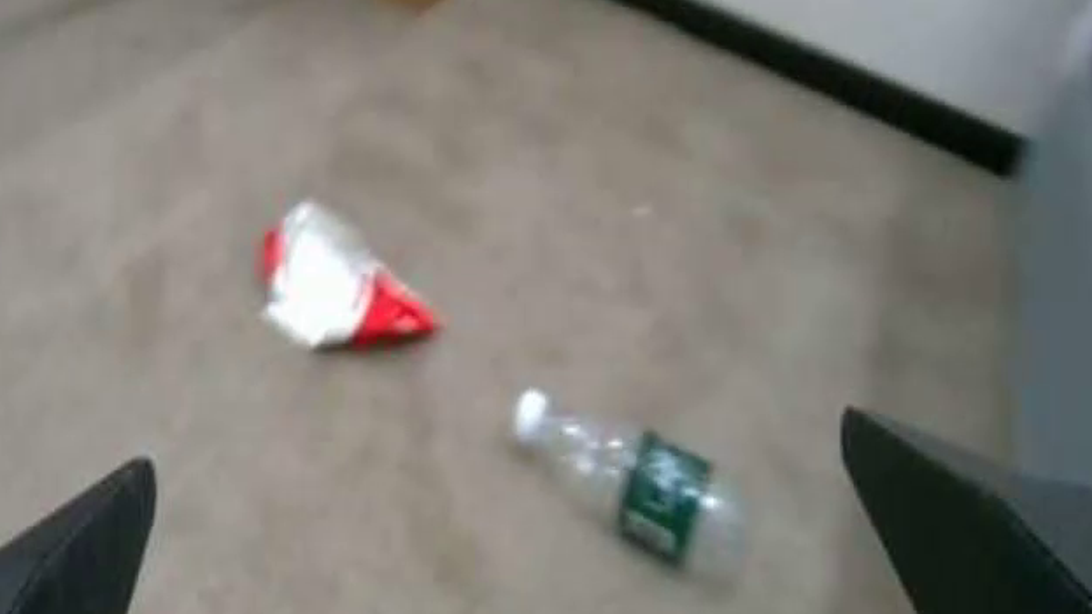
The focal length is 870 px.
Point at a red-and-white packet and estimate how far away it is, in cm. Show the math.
Pixel: (330, 286)
Edge pixels: (269, 232), (377, 342)
Apparent size = √((377 - 269)² + (342 - 232)²) = 154 px
Physical size ≈ 12.7 cm
Distance from the camera = focal length × physical size / apparent size = 870 × 12.7 / 154 = 71.7 cm
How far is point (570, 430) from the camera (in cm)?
66.5
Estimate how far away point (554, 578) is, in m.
0.610
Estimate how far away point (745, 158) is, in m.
1.120
